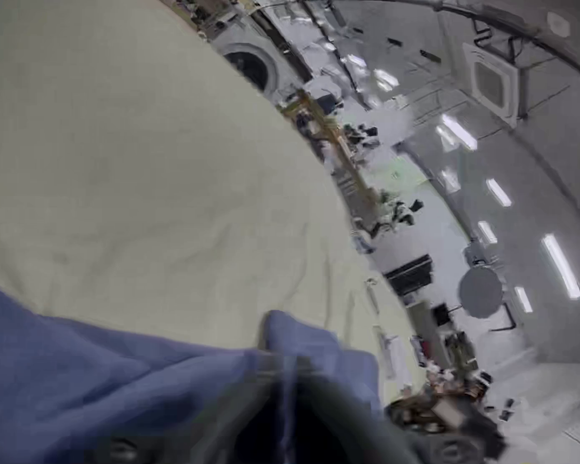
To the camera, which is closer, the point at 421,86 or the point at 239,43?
the point at 239,43

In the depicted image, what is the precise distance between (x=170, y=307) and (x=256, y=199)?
0.768ft

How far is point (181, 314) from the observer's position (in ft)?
0.502

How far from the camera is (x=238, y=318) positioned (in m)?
0.201

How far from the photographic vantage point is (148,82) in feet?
0.817

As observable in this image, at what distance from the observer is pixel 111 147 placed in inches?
6.26

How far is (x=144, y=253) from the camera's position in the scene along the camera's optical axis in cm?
15.1

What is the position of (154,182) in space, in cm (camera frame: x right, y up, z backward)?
(-12.2, 4.7, -19.1)

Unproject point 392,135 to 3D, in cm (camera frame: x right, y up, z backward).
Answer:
(309.5, 296.0, -646.0)

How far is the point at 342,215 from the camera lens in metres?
0.989

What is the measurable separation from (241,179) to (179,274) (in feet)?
0.676

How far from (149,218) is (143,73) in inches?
9.67

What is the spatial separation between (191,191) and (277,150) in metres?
0.440

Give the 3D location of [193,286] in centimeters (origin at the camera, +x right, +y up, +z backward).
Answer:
(-7.8, -4.3, -17.7)

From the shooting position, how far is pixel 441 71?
18.237 ft

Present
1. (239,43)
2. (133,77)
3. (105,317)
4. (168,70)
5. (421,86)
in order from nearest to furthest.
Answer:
(105,317), (133,77), (168,70), (239,43), (421,86)

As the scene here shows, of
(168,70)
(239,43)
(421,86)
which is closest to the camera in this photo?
(168,70)

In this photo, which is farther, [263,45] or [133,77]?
[263,45]

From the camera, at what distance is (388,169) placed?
17.871 ft

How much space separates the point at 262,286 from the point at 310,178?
610 mm

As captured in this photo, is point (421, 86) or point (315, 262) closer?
point (315, 262)

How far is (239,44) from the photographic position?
107.1 cm

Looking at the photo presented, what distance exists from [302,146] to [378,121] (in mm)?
6514
